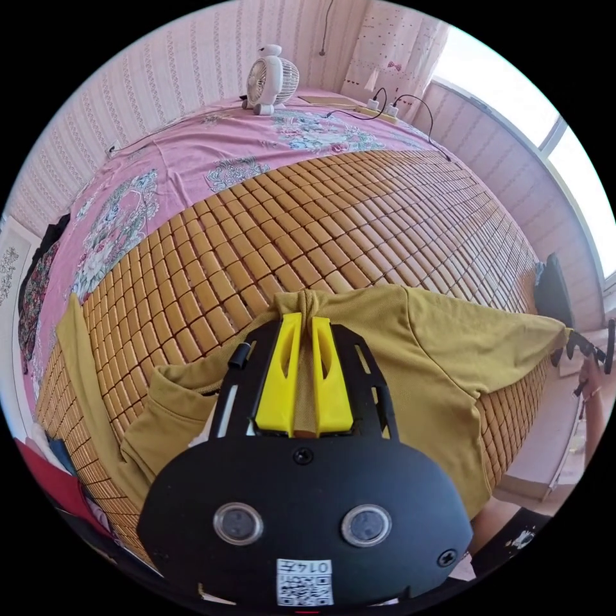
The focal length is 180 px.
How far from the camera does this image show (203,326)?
18.8 centimetres

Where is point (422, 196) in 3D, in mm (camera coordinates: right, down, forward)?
(239, -252, 289)

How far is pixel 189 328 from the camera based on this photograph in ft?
0.610

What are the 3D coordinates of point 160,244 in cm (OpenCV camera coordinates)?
(-23.5, -11.0, 21.3)

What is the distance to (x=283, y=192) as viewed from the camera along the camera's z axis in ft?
0.829

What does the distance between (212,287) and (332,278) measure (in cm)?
14.9

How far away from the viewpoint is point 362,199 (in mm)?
263

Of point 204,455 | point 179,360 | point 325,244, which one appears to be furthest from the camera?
point 325,244

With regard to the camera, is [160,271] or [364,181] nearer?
[160,271]

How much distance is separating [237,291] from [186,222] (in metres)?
0.165

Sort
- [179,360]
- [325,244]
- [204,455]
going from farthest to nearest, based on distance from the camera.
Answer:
[325,244] > [179,360] > [204,455]

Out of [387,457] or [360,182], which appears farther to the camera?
[360,182]

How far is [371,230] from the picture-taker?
0.804ft

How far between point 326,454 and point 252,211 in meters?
0.290

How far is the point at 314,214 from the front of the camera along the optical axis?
243mm

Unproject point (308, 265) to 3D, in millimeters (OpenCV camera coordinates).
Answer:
(-1, -61, 219)

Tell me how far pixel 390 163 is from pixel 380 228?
25.3 centimetres

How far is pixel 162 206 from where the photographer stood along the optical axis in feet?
0.771

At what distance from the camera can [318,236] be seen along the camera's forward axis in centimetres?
23.2

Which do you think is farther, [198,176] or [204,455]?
[198,176]

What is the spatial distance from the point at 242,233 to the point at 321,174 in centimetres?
19.4

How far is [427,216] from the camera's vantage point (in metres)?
0.272

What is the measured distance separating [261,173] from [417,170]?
392mm
